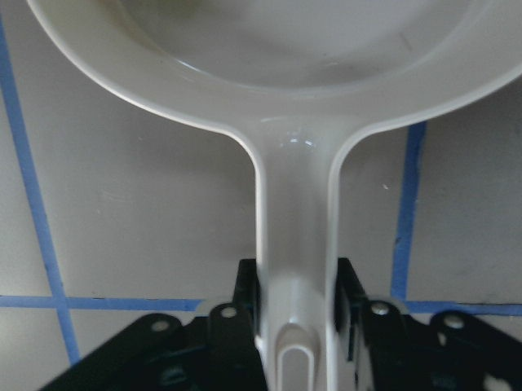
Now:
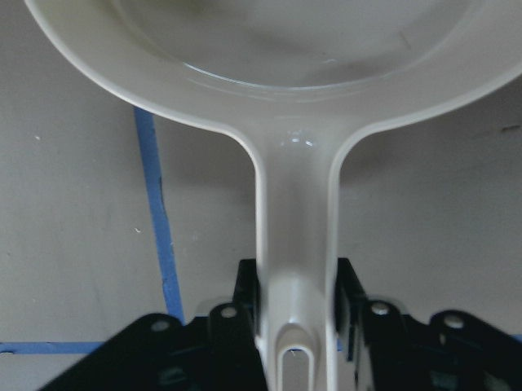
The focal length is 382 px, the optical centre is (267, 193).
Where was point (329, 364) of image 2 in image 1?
moved
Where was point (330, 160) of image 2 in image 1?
moved
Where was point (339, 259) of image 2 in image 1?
on the gripper
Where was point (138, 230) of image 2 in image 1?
[385, 187]
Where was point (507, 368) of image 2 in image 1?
on the gripper
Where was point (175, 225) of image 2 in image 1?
[425, 182]
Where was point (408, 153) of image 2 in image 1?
out of view
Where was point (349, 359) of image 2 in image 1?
on the gripper
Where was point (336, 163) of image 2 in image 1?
moved
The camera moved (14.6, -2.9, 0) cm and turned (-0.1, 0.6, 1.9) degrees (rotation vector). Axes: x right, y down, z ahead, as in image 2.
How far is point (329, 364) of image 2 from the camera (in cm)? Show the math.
In image 1: it moved, so can't triangulate
Depth by eye ≈ 14.5 cm
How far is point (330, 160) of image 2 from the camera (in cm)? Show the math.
In image 1: it moved, so can't triangulate
Depth by eye ≈ 14.0 cm
